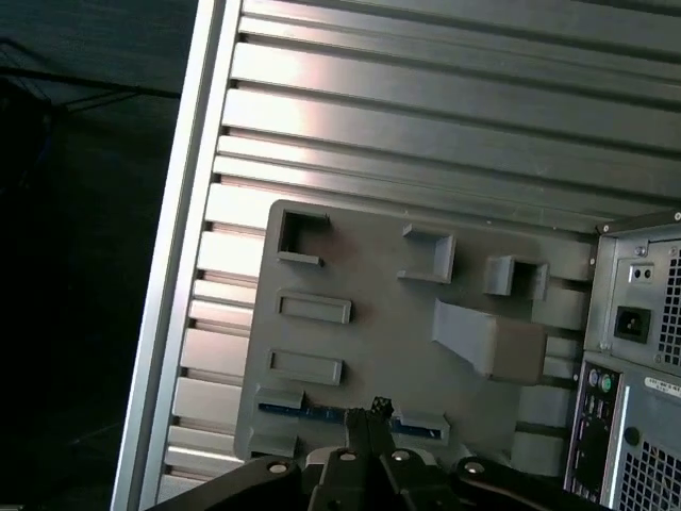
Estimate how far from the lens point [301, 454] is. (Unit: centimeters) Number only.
32.3
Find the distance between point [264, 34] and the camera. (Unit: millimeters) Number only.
348
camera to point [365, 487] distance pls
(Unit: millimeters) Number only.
99
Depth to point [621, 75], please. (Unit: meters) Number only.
0.344
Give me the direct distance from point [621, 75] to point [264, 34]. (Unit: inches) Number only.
11.7
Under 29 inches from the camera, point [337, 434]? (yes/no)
Yes.
